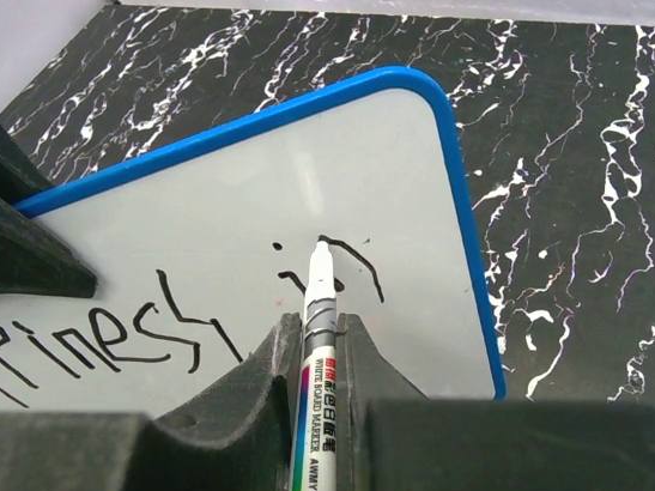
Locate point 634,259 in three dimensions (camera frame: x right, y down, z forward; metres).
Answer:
(0.204, 0.009, 0.335)

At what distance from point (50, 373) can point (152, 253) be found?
0.088 m

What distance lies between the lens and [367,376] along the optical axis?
9.3cm

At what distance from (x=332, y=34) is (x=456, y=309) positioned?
44.0 cm

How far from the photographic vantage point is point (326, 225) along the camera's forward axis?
7.74 inches

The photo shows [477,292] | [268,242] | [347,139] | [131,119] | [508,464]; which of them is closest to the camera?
[508,464]

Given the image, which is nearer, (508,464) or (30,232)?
(508,464)

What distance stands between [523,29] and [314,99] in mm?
411

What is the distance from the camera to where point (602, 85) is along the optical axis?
0.426m

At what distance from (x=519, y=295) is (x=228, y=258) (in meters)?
0.222

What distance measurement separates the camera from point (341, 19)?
23.18 inches

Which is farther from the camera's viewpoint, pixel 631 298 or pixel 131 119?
pixel 131 119

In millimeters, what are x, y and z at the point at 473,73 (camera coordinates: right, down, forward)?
(135, -159, 480)

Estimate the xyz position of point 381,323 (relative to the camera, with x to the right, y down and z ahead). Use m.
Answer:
(0.024, 0.035, 0.229)

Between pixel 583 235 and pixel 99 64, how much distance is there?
62.2 cm

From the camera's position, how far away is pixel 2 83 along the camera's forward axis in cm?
72.7

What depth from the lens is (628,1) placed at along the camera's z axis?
0.451m

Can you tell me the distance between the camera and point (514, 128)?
0.427m

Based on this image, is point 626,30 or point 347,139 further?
point 626,30

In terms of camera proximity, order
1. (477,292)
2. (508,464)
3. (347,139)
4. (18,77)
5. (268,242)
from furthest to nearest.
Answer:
1. (18,77)
2. (477,292)
3. (268,242)
4. (347,139)
5. (508,464)

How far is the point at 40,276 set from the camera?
0.185m

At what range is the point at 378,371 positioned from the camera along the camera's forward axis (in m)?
0.096
